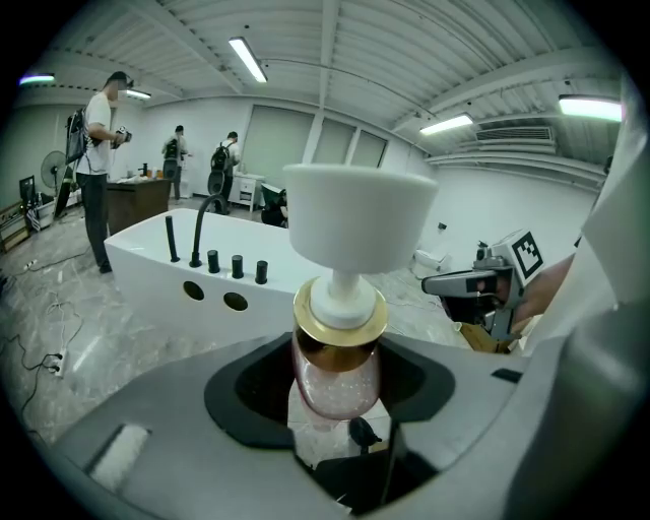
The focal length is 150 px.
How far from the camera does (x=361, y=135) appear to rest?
10.227 ft

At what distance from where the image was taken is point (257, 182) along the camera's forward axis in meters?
3.00

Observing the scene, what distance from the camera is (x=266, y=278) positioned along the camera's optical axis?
59.0 cm

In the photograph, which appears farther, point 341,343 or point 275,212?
point 275,212

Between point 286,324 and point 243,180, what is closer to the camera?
point 286,324

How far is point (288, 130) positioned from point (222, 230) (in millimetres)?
3514

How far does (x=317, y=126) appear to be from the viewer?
115.20 inches

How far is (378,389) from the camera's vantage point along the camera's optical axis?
0.08 metres

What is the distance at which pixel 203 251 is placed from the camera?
63.3 cm

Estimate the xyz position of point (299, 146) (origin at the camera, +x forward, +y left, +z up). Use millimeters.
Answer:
(3149, 639, 2647)

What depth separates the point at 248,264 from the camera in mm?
659

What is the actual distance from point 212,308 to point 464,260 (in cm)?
360.8

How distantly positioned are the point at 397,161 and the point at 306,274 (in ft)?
13.28

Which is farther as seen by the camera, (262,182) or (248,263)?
(262,182)

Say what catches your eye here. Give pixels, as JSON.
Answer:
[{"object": "bottle", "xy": [336, 377]}]

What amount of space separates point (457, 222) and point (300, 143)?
155.10 inches

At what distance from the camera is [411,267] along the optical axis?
9.826ft

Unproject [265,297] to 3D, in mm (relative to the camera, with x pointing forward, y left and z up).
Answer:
(585, 244, -157)
